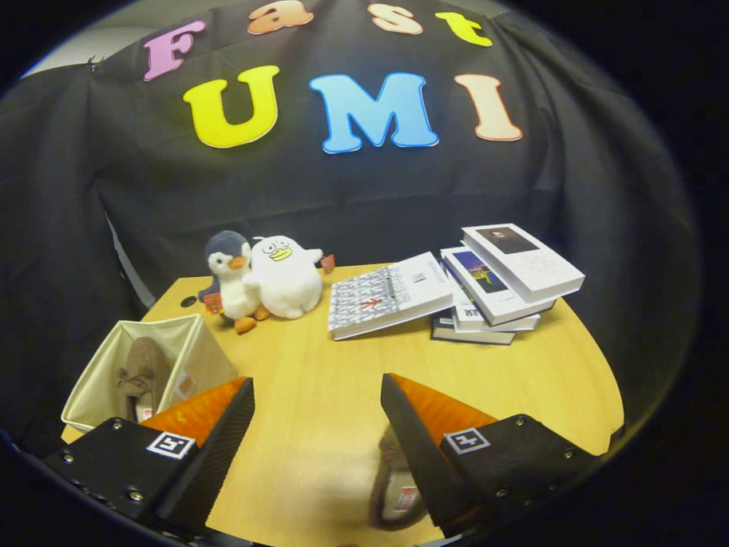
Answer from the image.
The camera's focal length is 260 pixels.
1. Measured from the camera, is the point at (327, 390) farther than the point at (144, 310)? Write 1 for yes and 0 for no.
0
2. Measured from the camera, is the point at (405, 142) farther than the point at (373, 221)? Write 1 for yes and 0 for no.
0
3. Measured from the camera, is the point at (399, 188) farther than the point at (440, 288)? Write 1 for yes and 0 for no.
1
